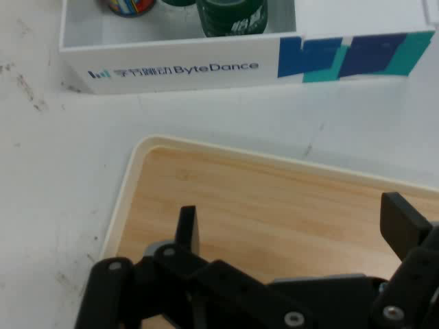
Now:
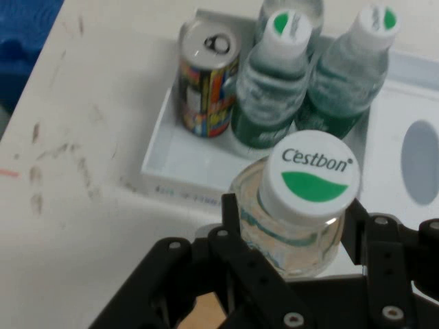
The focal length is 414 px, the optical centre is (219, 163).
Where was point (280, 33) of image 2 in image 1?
out of view
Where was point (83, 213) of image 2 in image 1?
[34, 127]
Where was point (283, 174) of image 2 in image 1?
out of view
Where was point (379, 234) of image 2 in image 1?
on the gripper
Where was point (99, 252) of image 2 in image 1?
[59, 159]
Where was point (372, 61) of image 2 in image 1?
out of view
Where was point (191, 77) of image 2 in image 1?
out of view
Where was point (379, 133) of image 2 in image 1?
out of view
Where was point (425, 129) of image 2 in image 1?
out of view
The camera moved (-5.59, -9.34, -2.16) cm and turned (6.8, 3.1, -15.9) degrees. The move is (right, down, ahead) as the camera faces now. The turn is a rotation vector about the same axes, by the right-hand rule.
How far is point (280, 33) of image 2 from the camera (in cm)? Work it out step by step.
Match in image 1: out of view, so can't triangulate
Depth ~ 30.0 cm
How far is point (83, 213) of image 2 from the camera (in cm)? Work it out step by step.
Match in image 1: (34, 127)
Lens distortion: small
Without the rotation = (34, 127) rotated by (-6.8, -3.1, 15.9) degrees = (19, 122)
Disparity in y = 122 - 213 = -91 px
Pixels from centre = 122 - 163 = -41 px
Depth = (focal length * move down - pixels from centre * move ahead) / disparity = (414 * (-9.34) - (-41) * (-2.16)) / (-91) = (-3866.76 - 88.56) / (-91) = -3955.32 / (-91) = 43.5 cm
